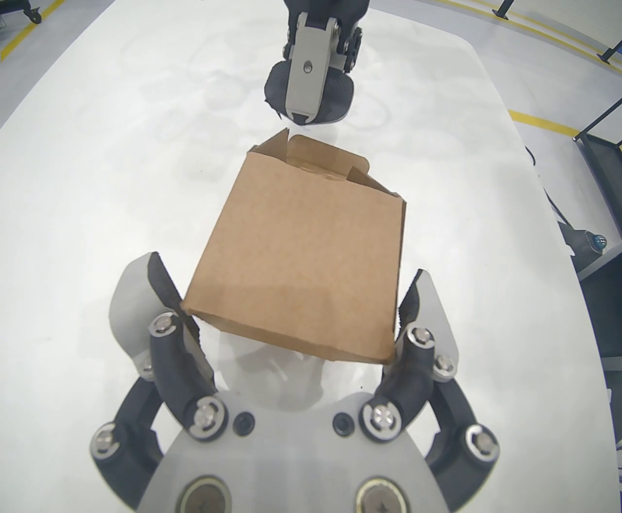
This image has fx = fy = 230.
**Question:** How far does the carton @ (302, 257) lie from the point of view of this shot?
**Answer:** approximately 3.8 inches

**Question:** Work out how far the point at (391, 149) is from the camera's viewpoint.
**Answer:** approximately 9.7 inches

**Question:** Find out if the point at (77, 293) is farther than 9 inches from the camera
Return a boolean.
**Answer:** false

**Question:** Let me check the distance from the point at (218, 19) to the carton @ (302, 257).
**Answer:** approximately 15.7 inches

